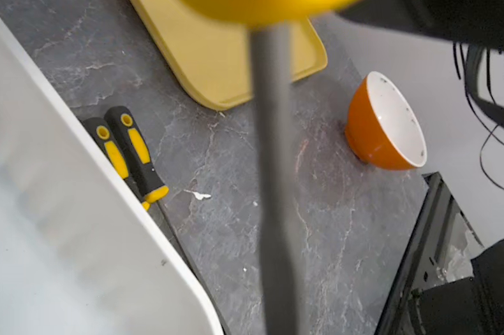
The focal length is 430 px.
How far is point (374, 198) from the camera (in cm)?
49.7
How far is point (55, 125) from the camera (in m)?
0.179
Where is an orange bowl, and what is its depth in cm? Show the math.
Pixel: (386, 138)
Edges: (357, 88), (404, 169)
Size in the image = √((404 - 357)² + (169 - 88)²) = 94 px
Physical size ≈ 10.0 cm
Depth = focal length · physical size / size in the image = 430 · 10.0 / 94 = 45.7 cm
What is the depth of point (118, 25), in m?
0.322
